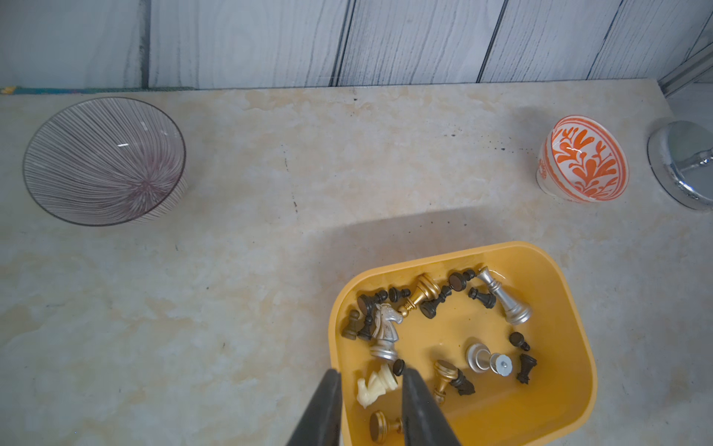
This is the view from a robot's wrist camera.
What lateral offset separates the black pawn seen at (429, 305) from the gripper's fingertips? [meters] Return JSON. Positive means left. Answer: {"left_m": -0.072}
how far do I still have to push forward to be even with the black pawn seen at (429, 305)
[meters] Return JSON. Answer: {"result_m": 0.144}
